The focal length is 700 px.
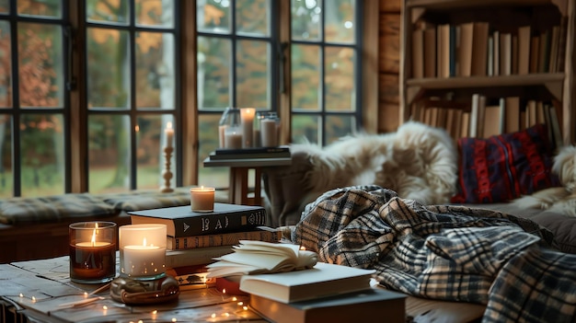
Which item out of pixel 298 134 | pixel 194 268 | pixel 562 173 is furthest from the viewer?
pixel 298 134

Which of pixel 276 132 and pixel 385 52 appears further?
pixel 385 52

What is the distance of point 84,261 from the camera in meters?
1.43

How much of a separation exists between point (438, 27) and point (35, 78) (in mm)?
2078

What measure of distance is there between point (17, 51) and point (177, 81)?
78cm

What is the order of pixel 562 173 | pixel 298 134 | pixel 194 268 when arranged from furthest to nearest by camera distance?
pixel 298 134
pixel 562 173
pixel 194 268

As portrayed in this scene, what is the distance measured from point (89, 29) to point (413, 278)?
7.87 feet

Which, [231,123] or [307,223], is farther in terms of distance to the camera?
[231,123]

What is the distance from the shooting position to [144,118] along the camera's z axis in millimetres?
3453

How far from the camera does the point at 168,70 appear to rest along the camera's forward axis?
11.6ft

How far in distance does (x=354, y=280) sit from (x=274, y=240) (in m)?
0.40

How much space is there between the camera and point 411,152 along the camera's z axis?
11.1ft

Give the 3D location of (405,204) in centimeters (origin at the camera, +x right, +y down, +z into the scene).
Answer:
(25, 9, 151)

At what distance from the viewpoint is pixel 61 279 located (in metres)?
1.48

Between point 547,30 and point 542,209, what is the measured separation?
1044 millimetres

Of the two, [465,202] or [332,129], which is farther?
[332,129]

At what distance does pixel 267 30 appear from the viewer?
3.81m

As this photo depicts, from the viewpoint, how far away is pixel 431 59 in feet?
12.5

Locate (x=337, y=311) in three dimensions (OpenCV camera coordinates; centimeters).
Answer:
(8, 25, 115)

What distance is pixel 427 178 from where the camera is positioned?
333cm

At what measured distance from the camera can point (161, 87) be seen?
3510 mm

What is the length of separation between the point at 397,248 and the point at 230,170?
175 cm

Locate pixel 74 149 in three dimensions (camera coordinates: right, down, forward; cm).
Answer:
(-99, -6, 325)
